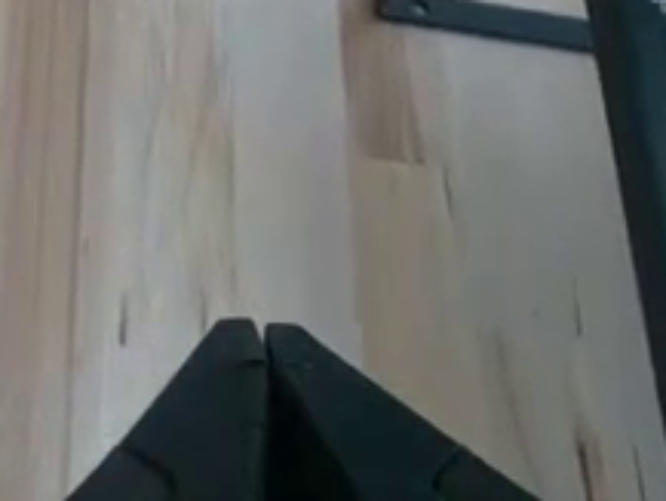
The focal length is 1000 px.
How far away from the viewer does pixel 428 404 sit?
346 millimetres

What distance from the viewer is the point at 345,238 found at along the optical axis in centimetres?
35.7

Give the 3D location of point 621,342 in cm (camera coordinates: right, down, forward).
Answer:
(10.1, 3.2, 38.6)

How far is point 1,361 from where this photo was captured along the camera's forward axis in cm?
29.5

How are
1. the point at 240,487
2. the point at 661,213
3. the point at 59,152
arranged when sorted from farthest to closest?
the point at 59,152 → the point at 661,213 → the point at 240,487

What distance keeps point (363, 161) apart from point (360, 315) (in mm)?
59

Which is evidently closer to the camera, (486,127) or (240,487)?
(240,487)

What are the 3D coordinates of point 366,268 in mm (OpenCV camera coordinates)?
(10, 6, 356)

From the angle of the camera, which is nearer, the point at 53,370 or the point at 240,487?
the point at 240,487

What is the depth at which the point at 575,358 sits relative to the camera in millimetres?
375

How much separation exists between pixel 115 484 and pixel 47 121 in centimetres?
27.9

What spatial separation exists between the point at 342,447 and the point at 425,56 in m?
0.338

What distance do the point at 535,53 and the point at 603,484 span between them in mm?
169

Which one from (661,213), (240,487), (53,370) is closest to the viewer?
(240,487)

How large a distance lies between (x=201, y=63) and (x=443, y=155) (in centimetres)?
9.7

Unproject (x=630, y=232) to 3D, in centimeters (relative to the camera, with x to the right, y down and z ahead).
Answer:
(6.5, -0.5, 23.7)

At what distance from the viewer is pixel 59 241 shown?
31.6 centimetres

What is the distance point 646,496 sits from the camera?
1.200ft

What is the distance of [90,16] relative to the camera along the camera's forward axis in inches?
13.75

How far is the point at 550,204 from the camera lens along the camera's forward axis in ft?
1.300

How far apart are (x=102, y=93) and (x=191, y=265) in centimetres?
6.9

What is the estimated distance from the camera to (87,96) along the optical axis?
13.28 inches

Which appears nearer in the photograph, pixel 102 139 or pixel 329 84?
pixel 102 139
